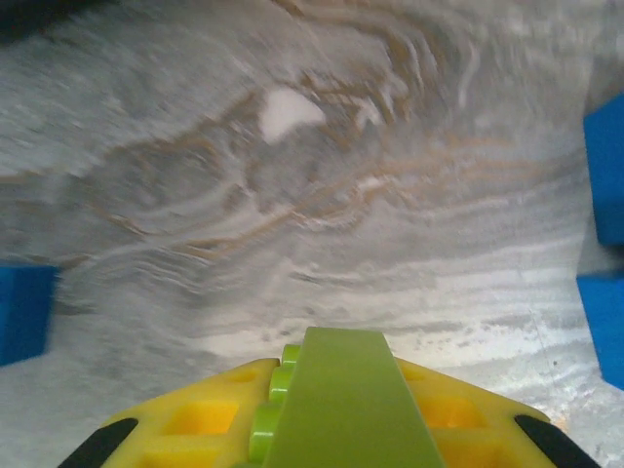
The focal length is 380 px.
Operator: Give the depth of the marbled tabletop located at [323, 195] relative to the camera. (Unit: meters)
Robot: 0.125 m.
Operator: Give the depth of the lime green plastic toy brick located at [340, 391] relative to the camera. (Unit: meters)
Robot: 0.067 m.
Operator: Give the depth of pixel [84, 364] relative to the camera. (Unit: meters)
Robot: 0.134 m.
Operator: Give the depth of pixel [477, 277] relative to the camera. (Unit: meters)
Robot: 0.117 m.
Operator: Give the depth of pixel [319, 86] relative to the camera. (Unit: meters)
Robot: 0.127 m.
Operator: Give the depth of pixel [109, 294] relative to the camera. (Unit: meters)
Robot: 0.134 m.
